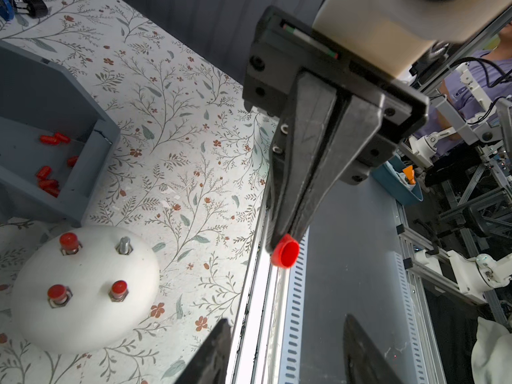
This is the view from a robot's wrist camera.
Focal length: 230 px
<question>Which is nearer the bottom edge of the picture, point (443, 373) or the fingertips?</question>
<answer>Point (443, 373)</answer>
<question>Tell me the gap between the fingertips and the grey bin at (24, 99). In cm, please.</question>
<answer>About 42.4cm</answer>
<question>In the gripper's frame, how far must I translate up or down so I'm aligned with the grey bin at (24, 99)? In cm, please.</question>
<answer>6.6cm up</answer>
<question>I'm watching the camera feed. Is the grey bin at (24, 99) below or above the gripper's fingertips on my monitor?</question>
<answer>Above</answer>
